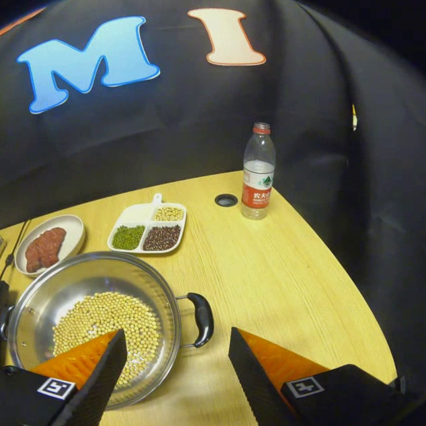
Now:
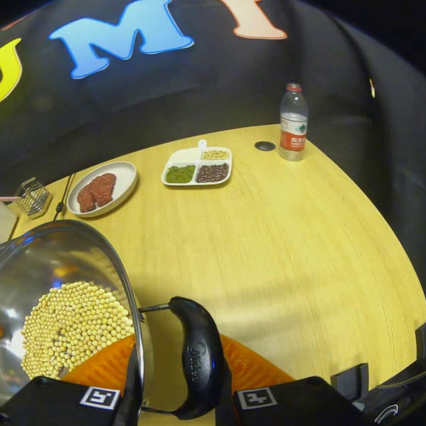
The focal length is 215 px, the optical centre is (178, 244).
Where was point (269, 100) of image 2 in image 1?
[235, 143]
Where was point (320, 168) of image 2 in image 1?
[285, 227]
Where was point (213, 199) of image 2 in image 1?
[159, 271]
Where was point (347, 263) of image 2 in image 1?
[305, 345]
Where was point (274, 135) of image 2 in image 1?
[237, 187]
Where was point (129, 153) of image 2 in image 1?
[82, 203]
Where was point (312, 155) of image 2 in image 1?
[278, 210]
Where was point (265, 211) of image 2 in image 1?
[214, 287]
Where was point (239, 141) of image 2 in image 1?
[198, 194]
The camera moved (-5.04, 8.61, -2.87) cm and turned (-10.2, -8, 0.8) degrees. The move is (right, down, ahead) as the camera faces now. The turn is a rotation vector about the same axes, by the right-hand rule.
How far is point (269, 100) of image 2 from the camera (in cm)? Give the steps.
In image 1: (235, 143)
Lens distortion: too large to triangulate
Depth by eye ≈ 49.2 cm
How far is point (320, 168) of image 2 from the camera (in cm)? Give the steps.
In image 1: (285, 227)
Lens distortion: too large to triangulate
Depth by eye ≈ 39.5 cm
